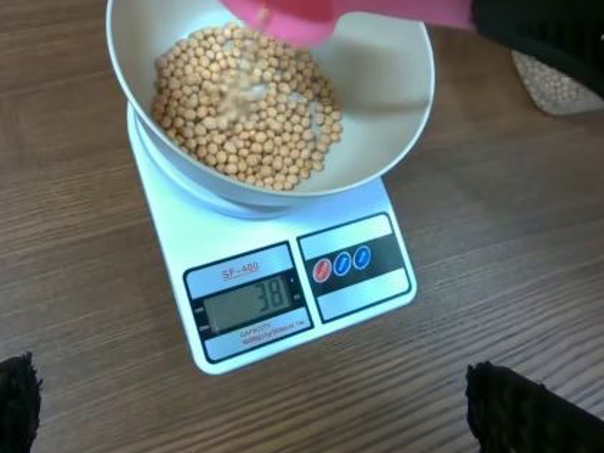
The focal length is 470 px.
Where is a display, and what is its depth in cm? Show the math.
Location: (261, 298)
Opposite edges: (207, 317), (286, 291)
Apparent span = sqrt((286 - 207)^2 + (317 - 291)^2) = 83 px
Real span: about 4.9 cm
Depth = focal length * real span / apparent span = 470 * 4.9 / 83 = 27.7 cm
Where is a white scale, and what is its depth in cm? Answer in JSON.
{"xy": [286, 277], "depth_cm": 28.1}
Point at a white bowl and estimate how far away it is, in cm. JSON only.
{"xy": [375, 55], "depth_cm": 28.1}
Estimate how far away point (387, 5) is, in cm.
16.6
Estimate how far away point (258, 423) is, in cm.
27.2
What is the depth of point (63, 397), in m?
0.25
